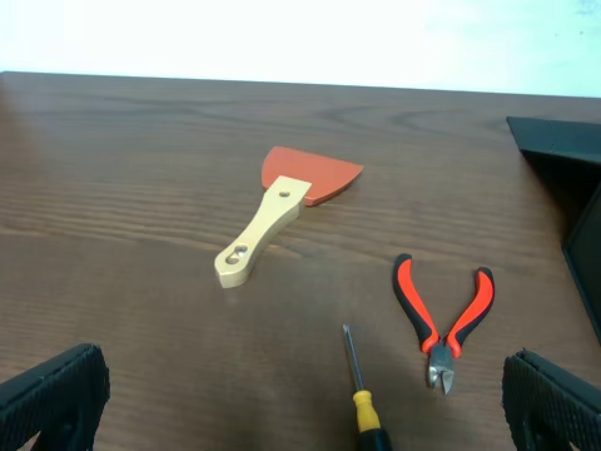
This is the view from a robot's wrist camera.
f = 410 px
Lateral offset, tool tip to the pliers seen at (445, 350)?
8.7 centimeters to the right, more or less.
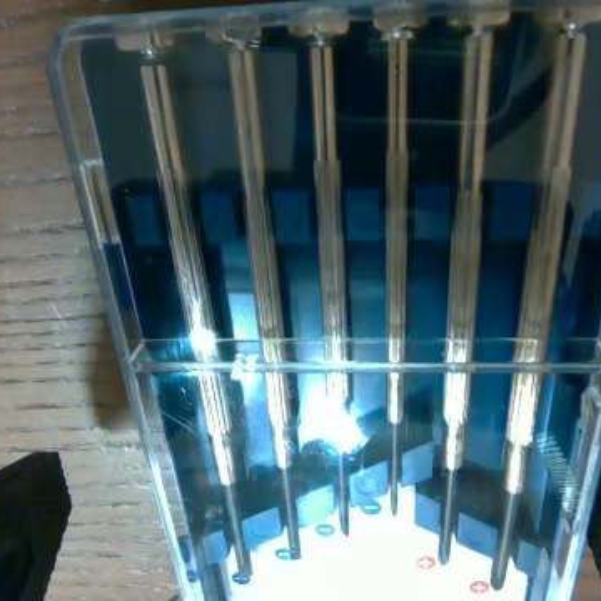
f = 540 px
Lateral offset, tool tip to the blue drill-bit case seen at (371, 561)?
1.0 centimeters to the right, more or less.
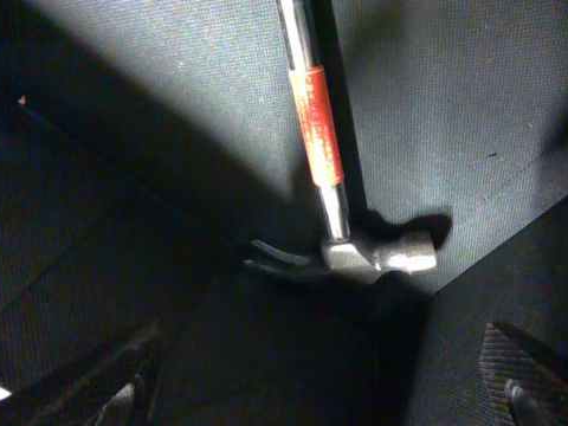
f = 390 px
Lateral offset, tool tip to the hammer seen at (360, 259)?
1.4 centimeters to the right, more or less.
